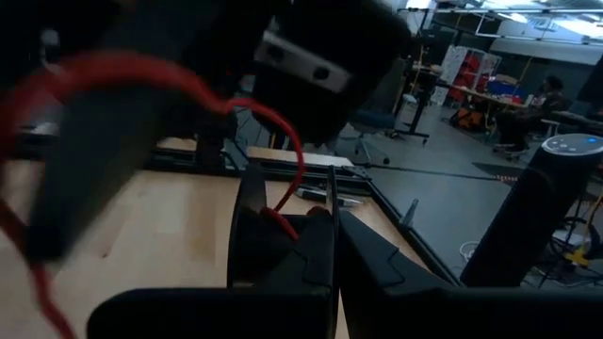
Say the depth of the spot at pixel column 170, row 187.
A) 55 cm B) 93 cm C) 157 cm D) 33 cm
A
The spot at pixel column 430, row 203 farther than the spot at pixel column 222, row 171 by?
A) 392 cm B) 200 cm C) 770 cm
B
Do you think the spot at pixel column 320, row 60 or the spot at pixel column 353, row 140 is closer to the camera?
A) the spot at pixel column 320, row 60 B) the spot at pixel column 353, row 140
A
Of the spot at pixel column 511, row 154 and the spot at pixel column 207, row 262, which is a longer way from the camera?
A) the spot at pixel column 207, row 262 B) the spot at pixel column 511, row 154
B
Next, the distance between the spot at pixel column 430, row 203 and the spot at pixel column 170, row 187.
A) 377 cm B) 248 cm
B
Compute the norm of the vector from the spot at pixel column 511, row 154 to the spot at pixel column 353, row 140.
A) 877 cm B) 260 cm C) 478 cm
B
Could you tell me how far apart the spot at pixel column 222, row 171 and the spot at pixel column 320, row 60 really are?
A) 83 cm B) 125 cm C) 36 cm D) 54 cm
D
